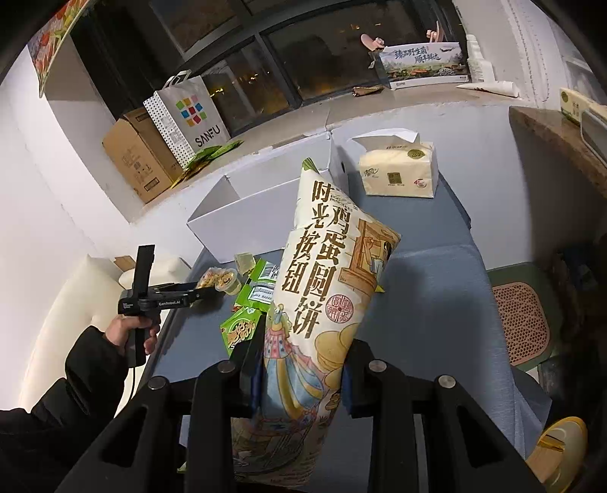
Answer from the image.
From the viewpoint of this photo, the surface at (348,77) is seventy-five centimetres away.
The estimated depth of the cardboard box at (136,159) from the camera is seventy-three centimetres.
From the viewpoint of this photo, the tissue pack at (398,170) is thirty-five centimetres away.
Depth comparison of the paper bag at (186,117) and the white box at (258,212): the farther is the paper bag.
The range from the camera to the tall cream egg-biscuit bag at (330,273) is nine centimetres.
From the camera's viewpoint, the closer of the surface at (204,72) and the surface at (404,77) is the surface at (404,77).
The range from the camera to the surface at (142,145) is sixty-nine centimetres.
